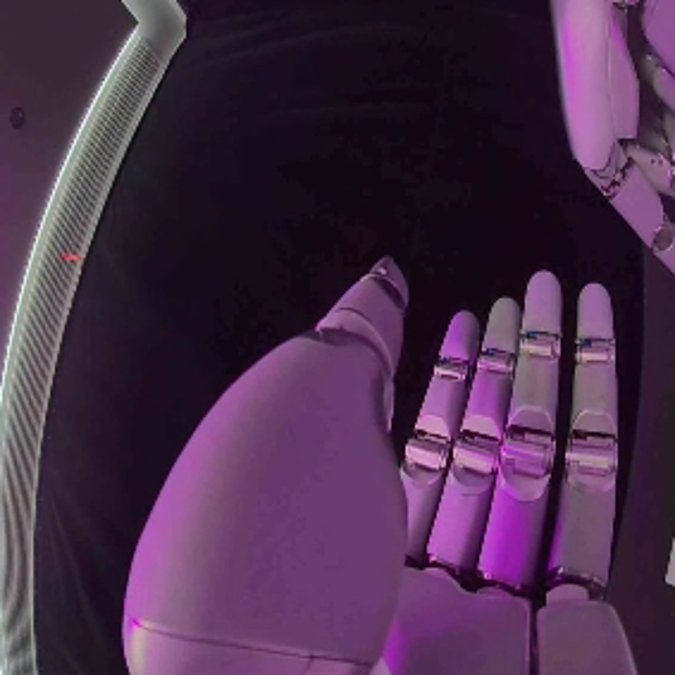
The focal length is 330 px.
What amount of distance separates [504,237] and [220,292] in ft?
2.00

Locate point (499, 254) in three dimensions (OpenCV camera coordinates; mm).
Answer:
(282, -122, 526)

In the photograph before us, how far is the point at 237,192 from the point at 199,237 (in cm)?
13.8

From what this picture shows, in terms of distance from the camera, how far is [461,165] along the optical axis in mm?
596

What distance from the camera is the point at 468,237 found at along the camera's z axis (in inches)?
21.87

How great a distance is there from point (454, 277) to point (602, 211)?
0.32m

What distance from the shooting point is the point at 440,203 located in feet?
1.94

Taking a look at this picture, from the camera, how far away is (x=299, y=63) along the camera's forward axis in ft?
2.79

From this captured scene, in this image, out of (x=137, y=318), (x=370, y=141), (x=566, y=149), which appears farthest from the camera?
(x=137, y=318)

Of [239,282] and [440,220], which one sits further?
[239,282]

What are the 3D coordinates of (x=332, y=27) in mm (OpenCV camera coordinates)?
(-26, -769, 850)

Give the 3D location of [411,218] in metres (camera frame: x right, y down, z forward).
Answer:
(0.140, -0.186, 0.606)

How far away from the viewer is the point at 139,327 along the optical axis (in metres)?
0.83

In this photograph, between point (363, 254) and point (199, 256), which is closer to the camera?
point (363, 254)

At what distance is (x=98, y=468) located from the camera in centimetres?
79.1

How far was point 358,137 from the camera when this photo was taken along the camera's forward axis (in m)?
0.70

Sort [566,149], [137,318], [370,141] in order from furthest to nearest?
1. [137,318]
2. [370,141]
3. [566,149]

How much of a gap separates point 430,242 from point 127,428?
83.7cm

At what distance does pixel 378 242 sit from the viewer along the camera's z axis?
620mm

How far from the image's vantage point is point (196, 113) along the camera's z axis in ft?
3.20

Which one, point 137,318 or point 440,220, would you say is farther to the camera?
point 137,318

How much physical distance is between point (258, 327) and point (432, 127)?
50.9 centimetres

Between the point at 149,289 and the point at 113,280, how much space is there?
22.7 centimetres
